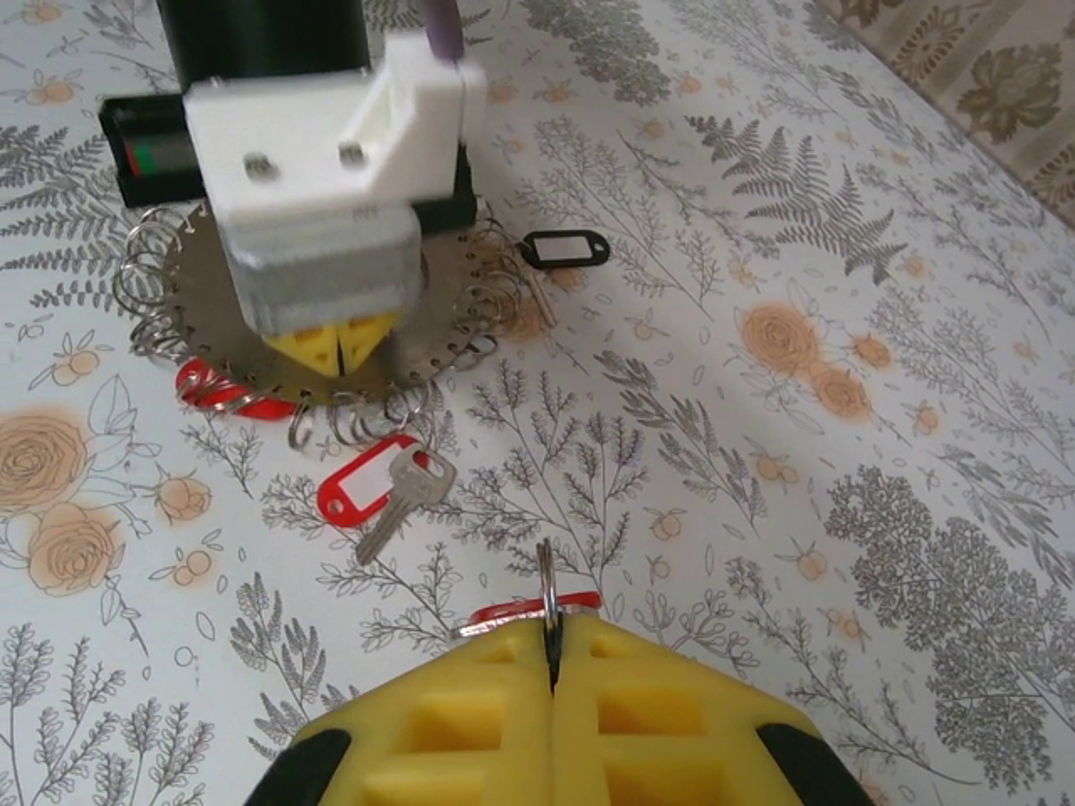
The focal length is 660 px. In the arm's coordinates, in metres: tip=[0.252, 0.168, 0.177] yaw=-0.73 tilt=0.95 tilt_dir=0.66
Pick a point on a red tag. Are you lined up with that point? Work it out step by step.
Red tag: pixel (353, 494)
Where the gripper would land, going straight down: (441, 713)
Offset right in the image ≈ -0.039 m
Offset up in the image ≈ 0.079 m
Image right, in the arm's axes = (cos(yaw), sin(yaw)) = (cos(-0.73), sin(-0.73)) = (0.745, -0.667)
Image up, in the arm's axes = (-sin(yaw), cos(yaw)) = (0.667, 0.745)
Move = offset right × image right + offset up × image up = -0.039 × (0.745, -0.667) + 0.079 × (0.667, 0.745) = (0.024, 0.085) m
Goal = tip + move = (0.252, 0.168) + (0.024, 0.085) = (0.276, 0.253) m
Distance to move = √(0.024² + 0.085²) = 0.088 m
Lined up (within 0.02 m)? 0.088 ≥ 0.02, so no
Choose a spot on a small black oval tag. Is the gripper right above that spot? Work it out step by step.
Small black oval tag: pixel (550, 251)
Where the gripper would land, going straight down: (441, 713)
Offset right in the image ≈ 0.044 m
Offset up in the image ≈ 0.216 m
Image right, in the arm's axes = (cos(yaw), sin(yaw)) = (cos(-0.73), sin(-0.73)) = (0.745, -0.667)
Image up, in the arm's axes = (-sin(yaw), cos(yaw)) = (0.667, 0.745)
Move = offset right × image right + offset up × image up = 0.044 × (0.745, -0.667) + 0.216 × (0.667, 0.745) = (0.177, 0.132) m
Goal = tip + move = (0.252, 0.168) + (0.177, 0.132) = (0.429, 0.300) m
Distance to move = √(0.177² + 0.132²) = 0.221 m
Lined up (within 0.02 m)? 0.221 ≥ 0.02, so no
